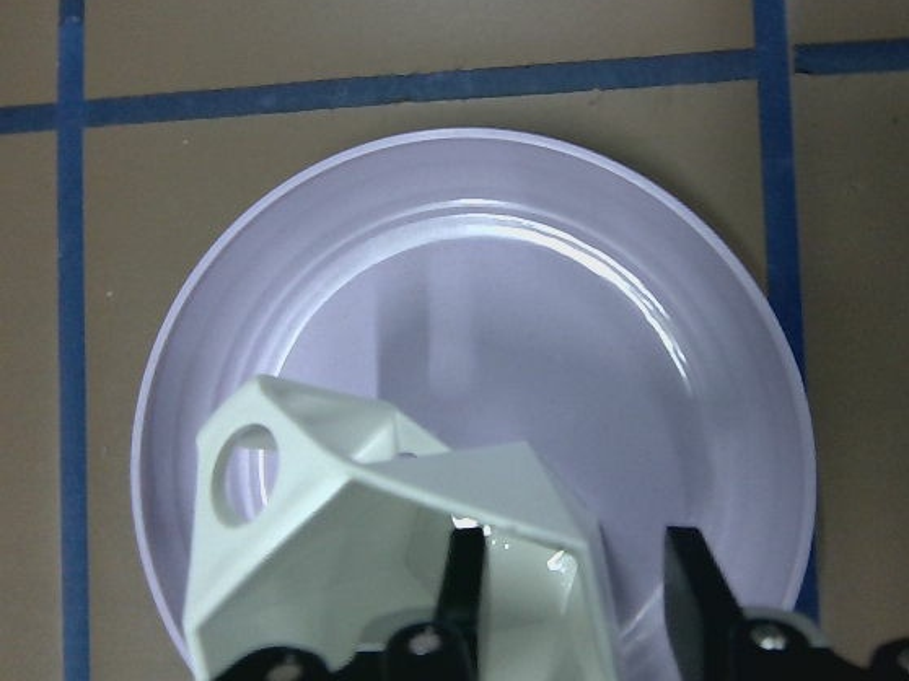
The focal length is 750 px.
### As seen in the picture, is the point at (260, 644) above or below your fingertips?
below

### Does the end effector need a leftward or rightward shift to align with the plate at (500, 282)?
left

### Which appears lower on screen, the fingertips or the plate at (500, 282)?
the fingertips

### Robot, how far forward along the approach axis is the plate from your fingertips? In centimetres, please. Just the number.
8.2

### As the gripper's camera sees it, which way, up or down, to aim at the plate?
up

